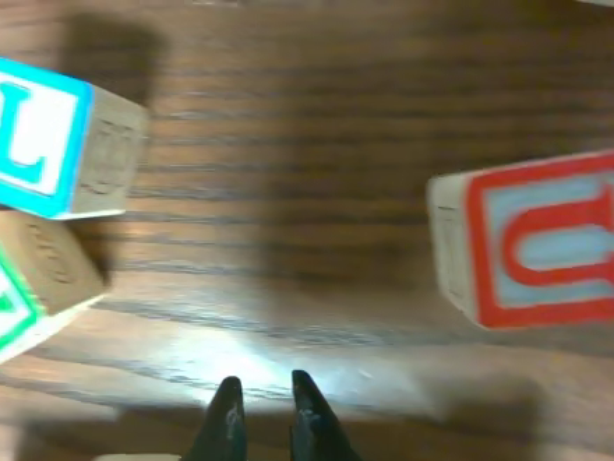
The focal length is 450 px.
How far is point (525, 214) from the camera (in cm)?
8.1
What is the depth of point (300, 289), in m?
0.12
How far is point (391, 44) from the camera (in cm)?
11.0
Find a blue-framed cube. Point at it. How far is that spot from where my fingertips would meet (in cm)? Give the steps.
Where the fingertips would meet: at (253, 415), depth ≈ 9.5 cm
Blue-framed cube: at (46, 145), depth ≈ 9.6 cm
Ahead = object depth - fingertip depth = 9.6 - 9.5 = 0.1 cm
Right of the fingertips ≈ -4.4 cm
Down from the fingertips ≈ -5.7 cm
Total distance = √(ahead² + right² + down²) = √(0.1² + (-4.4)² + (-5.7)²) = 7.2 cm
